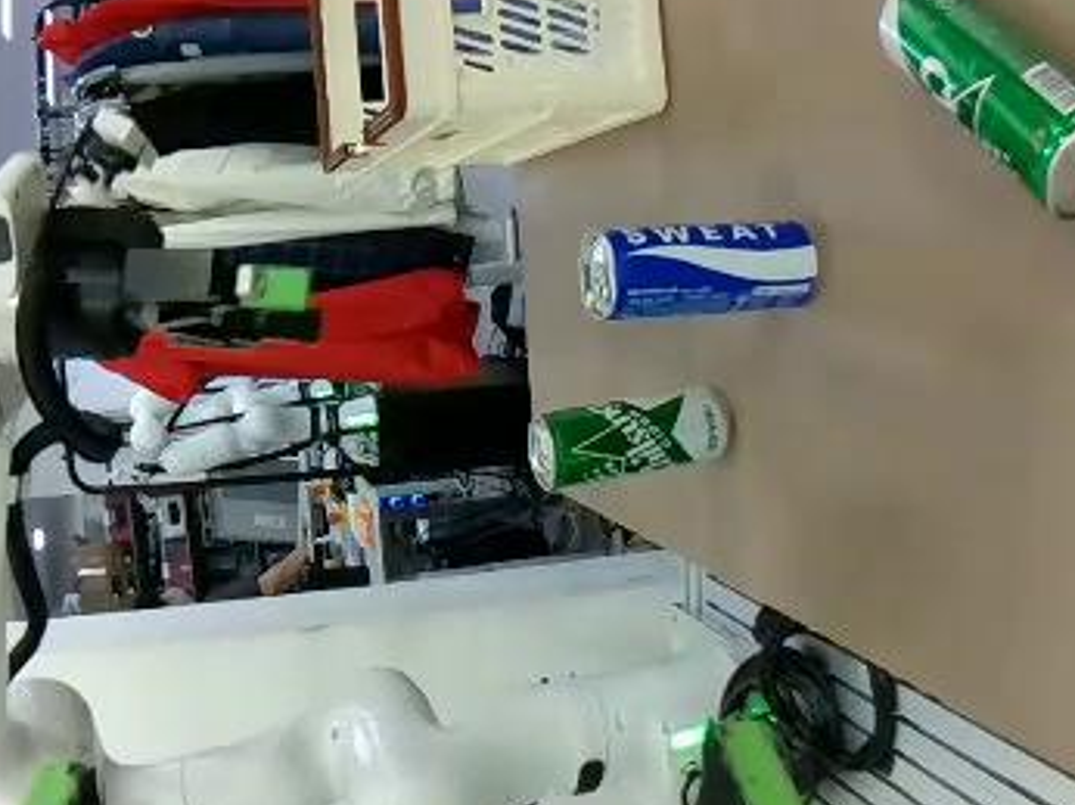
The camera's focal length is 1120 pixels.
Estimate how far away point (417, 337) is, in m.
2.111
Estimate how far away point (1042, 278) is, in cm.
43.9
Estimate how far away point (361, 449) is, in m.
3.266
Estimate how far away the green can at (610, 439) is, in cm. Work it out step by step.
Physical size ≈ 14.0 cm
Edge pixels: (528, 453), (728, 420)
Size in pixels = √((728 − 528)² + (453 − 420)²) = 203 px
Distance = focal length × physical size / size in pixels = 1120 × 14.0 / 203 = 77.2 cm
